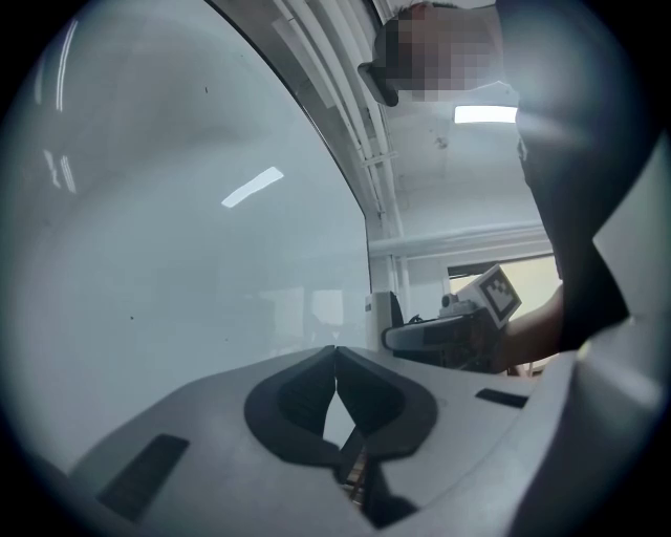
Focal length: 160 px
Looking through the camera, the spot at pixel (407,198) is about 2.393 m away.
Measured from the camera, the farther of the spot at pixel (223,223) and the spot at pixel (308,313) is the spot at pixel (308,313).
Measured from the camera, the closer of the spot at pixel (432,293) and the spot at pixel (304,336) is the spot at pixel (304,336).
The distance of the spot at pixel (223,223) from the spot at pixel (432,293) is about 2.525 m.
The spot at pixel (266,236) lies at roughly 0.200 m from the camera.
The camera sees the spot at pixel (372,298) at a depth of 0.189 m.
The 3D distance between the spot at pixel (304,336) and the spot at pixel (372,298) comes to 0.132 m.
